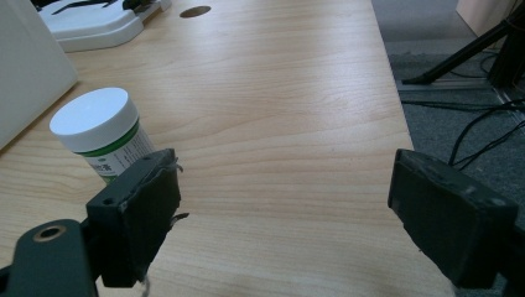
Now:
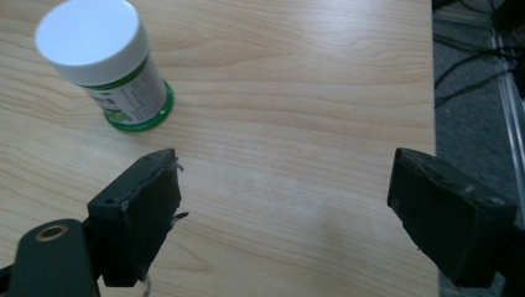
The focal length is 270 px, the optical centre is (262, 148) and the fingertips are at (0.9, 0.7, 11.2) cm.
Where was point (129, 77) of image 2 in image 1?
[120, 141]
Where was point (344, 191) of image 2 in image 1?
[331, 223]
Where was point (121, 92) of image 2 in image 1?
[115, 156]
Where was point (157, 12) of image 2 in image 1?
[158, 107]
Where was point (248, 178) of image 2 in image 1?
[232, 224]
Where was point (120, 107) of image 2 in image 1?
[115, 172]
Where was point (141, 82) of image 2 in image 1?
[132, 147]
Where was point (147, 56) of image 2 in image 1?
[137, 124]
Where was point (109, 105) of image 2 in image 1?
[106, 172]
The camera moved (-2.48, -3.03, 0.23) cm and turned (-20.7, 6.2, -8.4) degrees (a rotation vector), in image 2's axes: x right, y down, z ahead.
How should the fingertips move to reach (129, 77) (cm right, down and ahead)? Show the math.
In image 1: (120, 141)
Lens distortion: small
Without the rotation = (120, 141) rotated by (20.7, -6.2, 8.4) degrees = (74, 6)
Disparity in y = 6 − 77 = -71 px
Pixels from centre = 6 − 148 = -142 px
Depth = (focal length × move down − pixels from centre × move ahead) ÷ disparity = (270 × (-3.03) − (-142) × 0.23) ÷ (-71) = (-818.1 − (-32.66)) ÷ (-71) = -785.44 ÷ (-71) = 11.1 cm
Right of the camera = (x − centre x) × depth ÷ focal length = (129 − 262) × 11.1 ÷ 270 = -5.5 cm
Down from the camera = (y − centre y) × depth ÷ focal length = (77 − 148) × 11.1 ÷ 270 = -2.9 cm
From the fingertips = (right, down, depth) − fingertips = (-5.5, -2.9, 11.1) − (0.9, 0.7, 11.2) = (-6.4, -3.6, -0.1) cm
Between the fingers? no
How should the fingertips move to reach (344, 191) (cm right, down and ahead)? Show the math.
In image 1: (331, 223)
Lens distortion: small
Without the rotation = (331, 223) rotated by (20.7, -6.2, 8.4) degrees = (294, 130)
Disparity in y = 130 − 191 = -61 px
Pixels from centre = 130 − 148 = -18 px
Depth = (focal length × move down − pixels from centre × move ahead) ÷ disparity = (270 × (-3.03) − (-18) × 0.23) ÷ (-61) = (-818.1 − (-4.14)) ÷ (-61) = -813.96 ÷ (-61) = 13.3 cm
Right of the camera = (x − centre x) × depth ÷ focal length = (344 − 262) × 13.3 ÷ 270 = 4.0 cm
Down from the camera = (y − centre y) × depth ÷ focal length = (191 − 148) × 13.3 ÷ 270 = 2.1 cm
From the fingertips = (right, down, depth) − fingertips = (4.0, 2.1, 13.3) − (0.9, 0.7, 11.2) = (3.1, 1.4, 2.1) cm
Between the fingers? no
